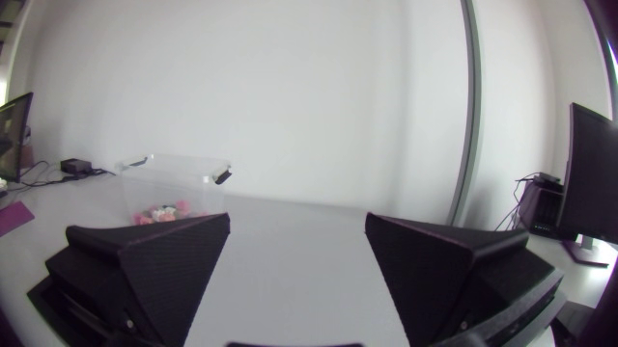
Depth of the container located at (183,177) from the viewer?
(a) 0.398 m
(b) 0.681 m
a
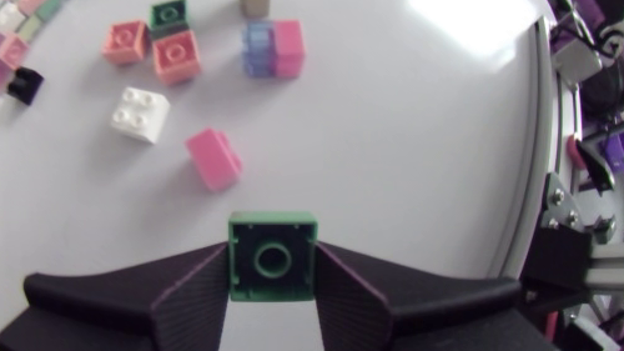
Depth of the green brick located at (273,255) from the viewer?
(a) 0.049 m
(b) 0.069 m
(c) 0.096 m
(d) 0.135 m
c
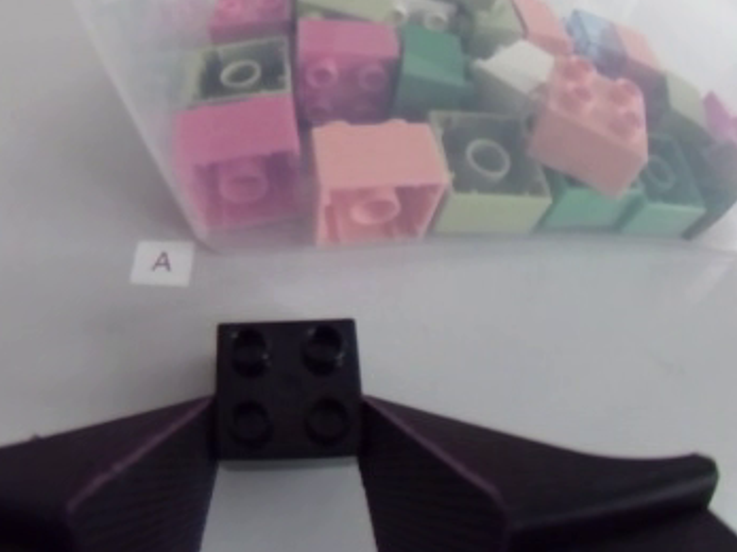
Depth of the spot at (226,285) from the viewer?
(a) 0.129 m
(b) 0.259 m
a
